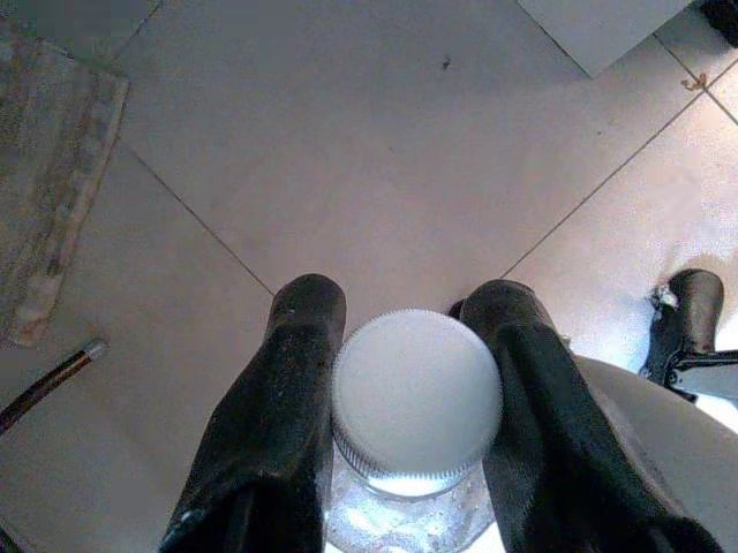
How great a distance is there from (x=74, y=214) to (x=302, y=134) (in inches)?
14.32

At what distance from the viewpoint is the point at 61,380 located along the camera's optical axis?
2.189ft

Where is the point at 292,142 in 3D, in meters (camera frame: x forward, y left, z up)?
(0.636, 0.109, 0.180)

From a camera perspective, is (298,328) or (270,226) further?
(270,226)

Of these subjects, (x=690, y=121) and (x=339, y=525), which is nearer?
(x=339, y=525)

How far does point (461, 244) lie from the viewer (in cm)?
62.0

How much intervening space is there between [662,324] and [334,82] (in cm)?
52.7

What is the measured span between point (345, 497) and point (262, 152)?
2.003ft

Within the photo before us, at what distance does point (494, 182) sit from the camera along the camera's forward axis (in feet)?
1.990

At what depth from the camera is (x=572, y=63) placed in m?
0.582

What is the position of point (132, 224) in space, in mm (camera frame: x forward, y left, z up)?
(685, 353, 75)

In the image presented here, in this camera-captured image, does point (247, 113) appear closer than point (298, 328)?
No

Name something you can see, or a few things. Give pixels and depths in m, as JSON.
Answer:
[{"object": "white ribbed cap", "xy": [416, 396], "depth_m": 0.073}, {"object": "woven mat", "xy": [58, 196], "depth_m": 0.688}]

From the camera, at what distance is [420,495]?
7.2cm

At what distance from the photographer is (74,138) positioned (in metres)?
0.674

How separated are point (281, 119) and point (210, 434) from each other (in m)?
0.627

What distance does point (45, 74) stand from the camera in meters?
0.667

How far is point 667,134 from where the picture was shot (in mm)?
579
